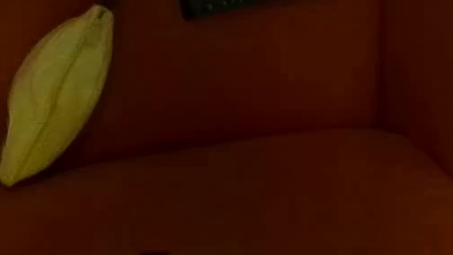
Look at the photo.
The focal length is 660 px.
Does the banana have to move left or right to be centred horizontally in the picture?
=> right
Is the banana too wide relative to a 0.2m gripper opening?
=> no
